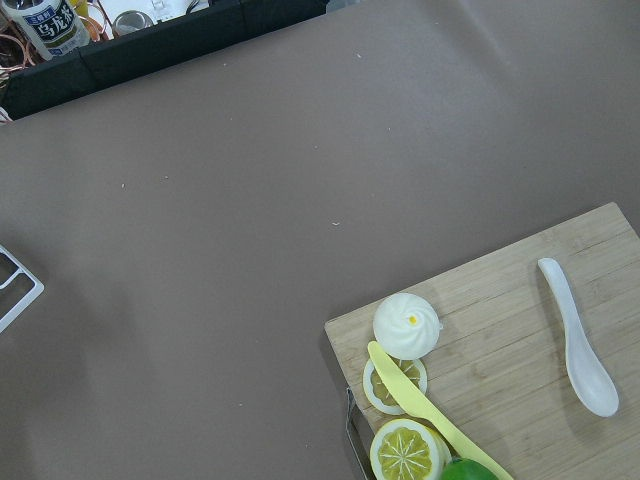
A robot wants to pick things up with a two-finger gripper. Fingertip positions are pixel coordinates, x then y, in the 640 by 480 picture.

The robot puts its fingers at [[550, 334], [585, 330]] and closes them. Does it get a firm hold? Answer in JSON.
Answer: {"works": true}

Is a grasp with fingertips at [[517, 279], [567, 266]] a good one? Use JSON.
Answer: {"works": false, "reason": "off_balance"}

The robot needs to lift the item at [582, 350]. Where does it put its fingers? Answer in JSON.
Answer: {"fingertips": [[545, 339], [588, 327]]}

